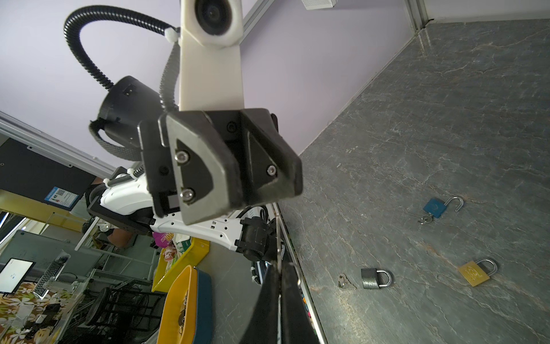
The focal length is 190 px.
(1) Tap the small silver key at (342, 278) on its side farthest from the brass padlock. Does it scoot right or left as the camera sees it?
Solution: Right
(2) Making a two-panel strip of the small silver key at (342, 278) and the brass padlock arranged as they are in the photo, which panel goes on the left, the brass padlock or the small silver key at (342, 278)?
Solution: The small silver key
